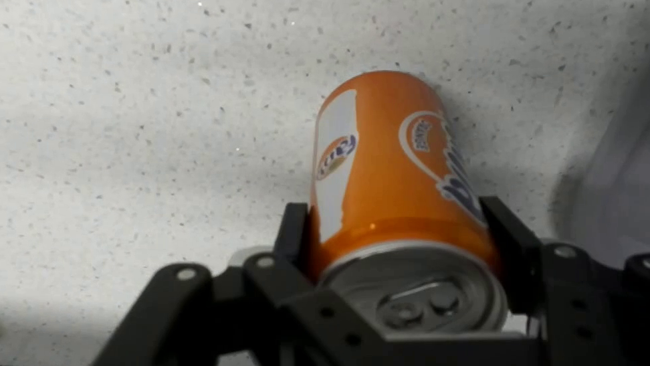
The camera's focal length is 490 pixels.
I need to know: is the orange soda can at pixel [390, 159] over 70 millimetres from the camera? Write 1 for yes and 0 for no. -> 1
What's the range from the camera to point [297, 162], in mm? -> It's about 235 millimetres away.
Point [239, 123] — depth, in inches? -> It's about 8.9 inches away.
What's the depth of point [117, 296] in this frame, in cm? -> The depth is 30.8 centimetres.
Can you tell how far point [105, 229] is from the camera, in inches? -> 10.7 inches or so.
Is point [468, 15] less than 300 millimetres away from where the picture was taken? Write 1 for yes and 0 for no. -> 1
